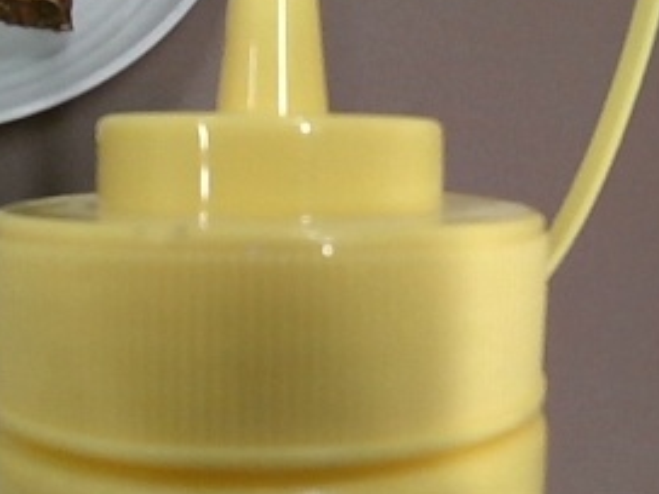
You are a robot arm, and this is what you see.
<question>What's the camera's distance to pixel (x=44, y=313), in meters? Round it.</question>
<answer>0.08 meters.</answer>
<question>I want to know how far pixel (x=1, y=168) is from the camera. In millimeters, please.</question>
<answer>270 millimeters.</answer>
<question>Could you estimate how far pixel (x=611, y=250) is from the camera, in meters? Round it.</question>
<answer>0.32 meters.</answer>
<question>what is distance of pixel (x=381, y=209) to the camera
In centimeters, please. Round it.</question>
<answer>9 centimeters.</answer>
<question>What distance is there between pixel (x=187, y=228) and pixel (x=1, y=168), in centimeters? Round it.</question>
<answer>21 centimeters.</answer>
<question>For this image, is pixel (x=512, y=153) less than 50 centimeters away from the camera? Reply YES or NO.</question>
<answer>YES.</answer>
